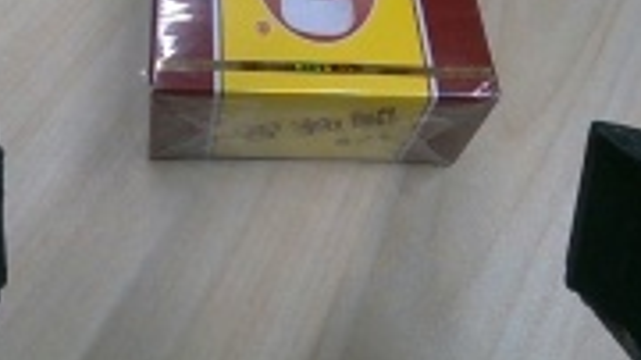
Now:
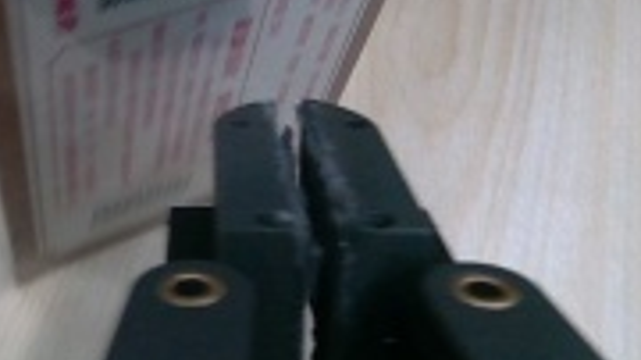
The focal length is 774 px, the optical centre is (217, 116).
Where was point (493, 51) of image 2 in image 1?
out of view
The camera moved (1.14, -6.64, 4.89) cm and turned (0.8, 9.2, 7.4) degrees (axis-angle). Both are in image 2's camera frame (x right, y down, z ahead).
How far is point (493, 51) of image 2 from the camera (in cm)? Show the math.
In image 1: out of view, so can't triangulate
Depth by eye ≈ 16.8 cm
